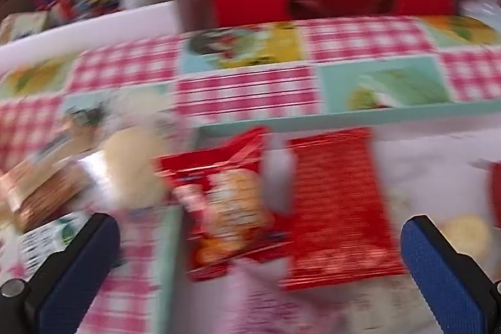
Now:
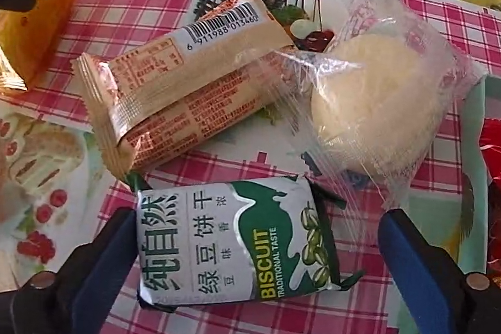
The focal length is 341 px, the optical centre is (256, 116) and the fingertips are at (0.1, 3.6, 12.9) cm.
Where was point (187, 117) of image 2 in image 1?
[43, 196]
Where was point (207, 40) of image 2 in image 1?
[44, 156]
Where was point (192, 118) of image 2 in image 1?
[45, 197]
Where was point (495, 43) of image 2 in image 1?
[247, 93]
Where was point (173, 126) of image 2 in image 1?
[37, 201]
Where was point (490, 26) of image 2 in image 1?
[245, 81]
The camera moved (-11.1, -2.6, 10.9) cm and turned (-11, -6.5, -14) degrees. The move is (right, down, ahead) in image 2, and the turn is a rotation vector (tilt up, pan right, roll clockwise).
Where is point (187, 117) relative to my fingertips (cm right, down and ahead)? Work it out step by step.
In image 1: (43, 196)
Lens distortion: too large to triangulate
Estimated depth ≈ 12.3 cm
Right of the camera = (x − centre x) × depth / focal length = (187 − 256) × 12.3 / 341 = -2.5 cm
Down from the camera = (y − centre y) × depth / focal length = (117 − 116) × 12.3 / 341 = 0.0 cm
Offset = (right, down, depth) − fingertips = (-2.5, 0.0, 12.3) − (0.1, 3.6, 12.9) = (-2.6, -3.6, -0.6) cm
Would closing now pinch that exact spot? no
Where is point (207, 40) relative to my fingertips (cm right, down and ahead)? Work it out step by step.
In image 1: (44, 156)
Lens distortion: too large to triangulate
Estimated depth ≈ 12.9 cm
Right of the camera = (x − centre x) × depth / focal length = (207 − 256) × 12.9 / 341 = -1.9 cm
Down from the camera = (y − centre y) × depth / focal length = (40 − 116) × 12.9 / 341 = -2.9 cm
Offset = (right, down, depth) − fingertips = (-1.9, -2.9, 12.9) − (0.1, 3.6, 12.9) = (-2.0, -6.5, 0.0) cm
Would closing now pinch that exact spot? no
